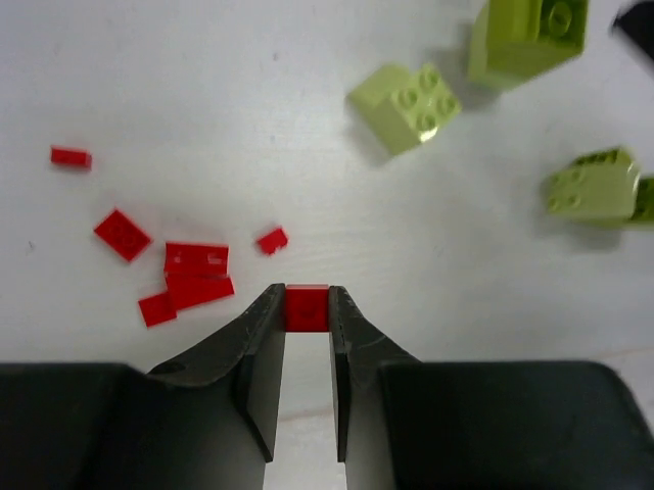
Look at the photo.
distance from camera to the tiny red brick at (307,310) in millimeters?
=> 138 millimetres.
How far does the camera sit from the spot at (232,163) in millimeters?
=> 222 millimetres.
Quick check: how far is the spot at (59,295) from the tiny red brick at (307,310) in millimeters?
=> 144 millimetres.
